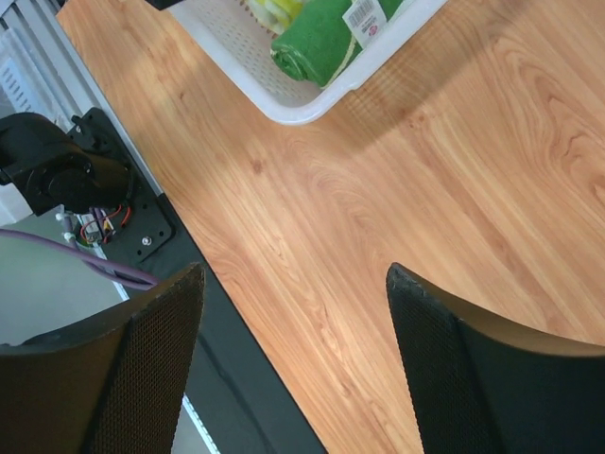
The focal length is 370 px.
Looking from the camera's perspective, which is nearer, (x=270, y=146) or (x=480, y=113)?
(x=480, y=113)

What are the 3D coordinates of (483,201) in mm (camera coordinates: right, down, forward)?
(172, -22, 338)

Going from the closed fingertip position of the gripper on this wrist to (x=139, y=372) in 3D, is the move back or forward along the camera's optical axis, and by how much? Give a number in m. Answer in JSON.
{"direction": "back", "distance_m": 0.059}

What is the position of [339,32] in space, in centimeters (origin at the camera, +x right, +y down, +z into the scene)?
(3.4, -15.9, 30.1)

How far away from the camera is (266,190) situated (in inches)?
15.93

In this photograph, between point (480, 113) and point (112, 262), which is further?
point (112, 262)

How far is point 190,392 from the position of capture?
43.7 cm

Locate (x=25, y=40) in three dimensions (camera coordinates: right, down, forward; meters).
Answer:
(-0.381, -0.258, 0.505)

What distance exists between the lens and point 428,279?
0.356 meters

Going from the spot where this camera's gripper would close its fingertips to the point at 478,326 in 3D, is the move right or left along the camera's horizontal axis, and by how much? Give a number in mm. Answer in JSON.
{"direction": "right", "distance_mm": 43}

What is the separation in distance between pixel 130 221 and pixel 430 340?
0.424 metres

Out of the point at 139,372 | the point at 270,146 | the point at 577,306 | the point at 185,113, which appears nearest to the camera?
the point at 139,372

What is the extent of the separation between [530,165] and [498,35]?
0.123 metres

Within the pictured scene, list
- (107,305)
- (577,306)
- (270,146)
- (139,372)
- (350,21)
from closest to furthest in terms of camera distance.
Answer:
(139,372) < (350,21) < (577,306) < (270,146) < (107,305)

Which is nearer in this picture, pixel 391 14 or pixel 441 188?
pixel 391 14

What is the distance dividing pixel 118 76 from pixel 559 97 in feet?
1.594

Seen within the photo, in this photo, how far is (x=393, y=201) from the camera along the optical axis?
36.4cm

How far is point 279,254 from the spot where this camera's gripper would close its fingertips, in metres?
0.255

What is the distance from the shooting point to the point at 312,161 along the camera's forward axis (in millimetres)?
388

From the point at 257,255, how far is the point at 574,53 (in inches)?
13.83

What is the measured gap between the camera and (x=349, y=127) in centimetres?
37.5

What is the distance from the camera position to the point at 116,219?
453 millimetres

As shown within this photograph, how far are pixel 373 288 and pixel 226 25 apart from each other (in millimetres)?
302

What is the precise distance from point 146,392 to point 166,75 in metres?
0.429

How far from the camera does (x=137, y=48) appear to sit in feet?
1.479

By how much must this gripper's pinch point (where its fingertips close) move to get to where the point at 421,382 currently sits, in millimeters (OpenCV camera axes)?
(39, 28, -37)

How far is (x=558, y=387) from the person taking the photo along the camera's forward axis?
53 mm
